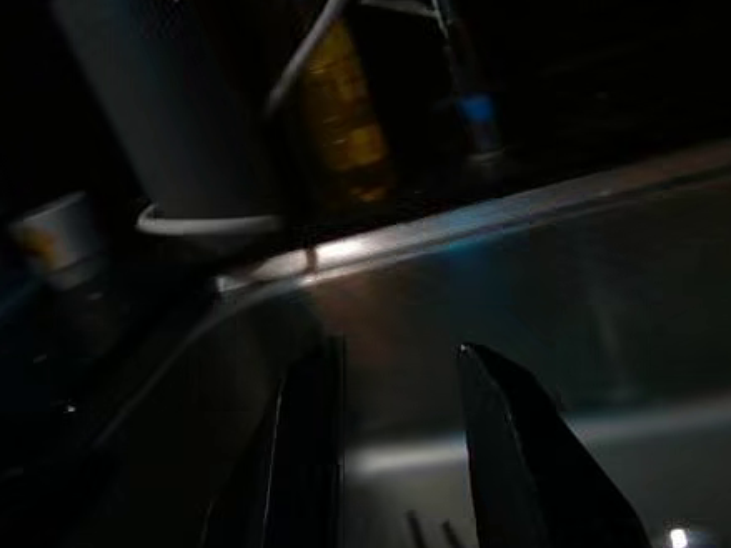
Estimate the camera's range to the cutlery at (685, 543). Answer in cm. 42.5 cm
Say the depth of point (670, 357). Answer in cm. 48.8 cm
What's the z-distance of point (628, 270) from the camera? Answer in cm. 47.4 cm
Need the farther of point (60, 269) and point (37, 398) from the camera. Point (60, 269)
